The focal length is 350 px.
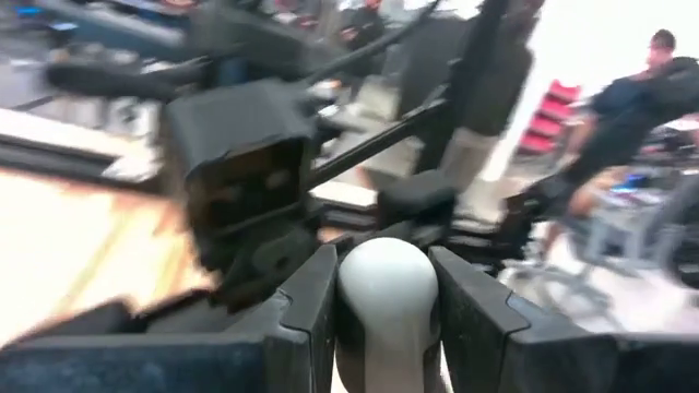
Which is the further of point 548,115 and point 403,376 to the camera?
point 548,115

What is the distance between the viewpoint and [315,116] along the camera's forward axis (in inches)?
5.13

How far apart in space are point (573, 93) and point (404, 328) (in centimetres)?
424.7

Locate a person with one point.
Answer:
(623, 120)

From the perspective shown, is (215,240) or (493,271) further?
(493,271)

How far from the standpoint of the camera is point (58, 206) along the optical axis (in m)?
0.417

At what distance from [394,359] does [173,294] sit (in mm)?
336

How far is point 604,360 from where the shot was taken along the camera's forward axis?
4.1 centimetres

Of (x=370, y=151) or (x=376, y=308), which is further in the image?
(x=370, y=151)

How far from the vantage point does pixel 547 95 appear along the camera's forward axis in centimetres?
357.4

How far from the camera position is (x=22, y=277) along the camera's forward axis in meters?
0.319

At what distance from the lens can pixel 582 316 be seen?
6.988ft

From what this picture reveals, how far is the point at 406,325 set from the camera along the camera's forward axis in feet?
0.276

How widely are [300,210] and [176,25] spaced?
1.072 metres

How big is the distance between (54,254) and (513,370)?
1.449 ft

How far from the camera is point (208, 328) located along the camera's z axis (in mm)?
126

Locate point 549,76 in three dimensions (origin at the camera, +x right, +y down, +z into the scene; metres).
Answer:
(1.960, -1.222, 3.487)

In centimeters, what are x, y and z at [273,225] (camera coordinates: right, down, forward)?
(-3.3, 1.1, 14.8)
